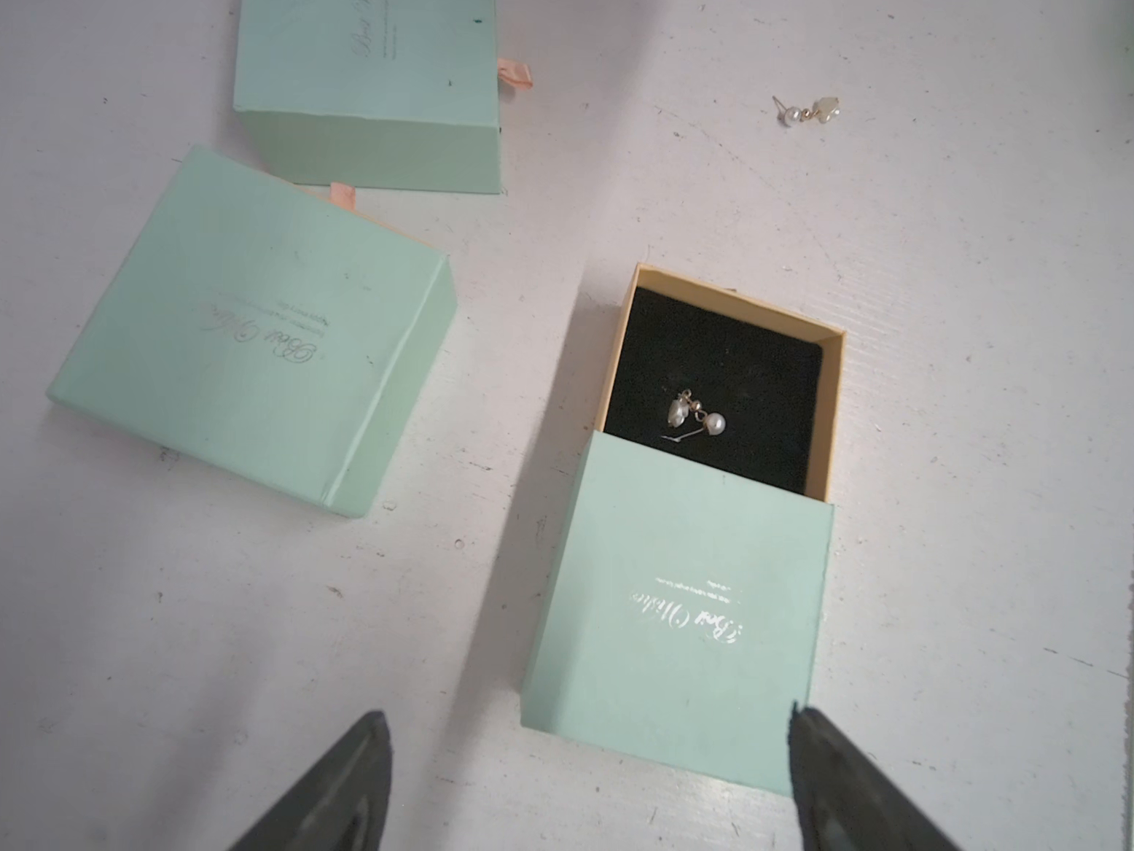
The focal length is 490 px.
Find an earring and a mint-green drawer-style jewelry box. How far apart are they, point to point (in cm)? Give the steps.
Earring: at (825, 111), depth ~ 24.4 cm
Mint-green drawer-style jewelry box: at (669, 673), depth ~ 15.8 cm
Difference across the image ~ 24.3 cm
Depth difference = 24.4 - 15.8 = 8.6 cm
Straight-line distance = sqrt(difference across the image**2 + depth difference**2) = sqrt(24.3**2 + 8.6**2) = 25.8 cm
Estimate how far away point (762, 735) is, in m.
0.158
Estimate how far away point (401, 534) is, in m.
0.186
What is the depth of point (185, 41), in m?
0.214
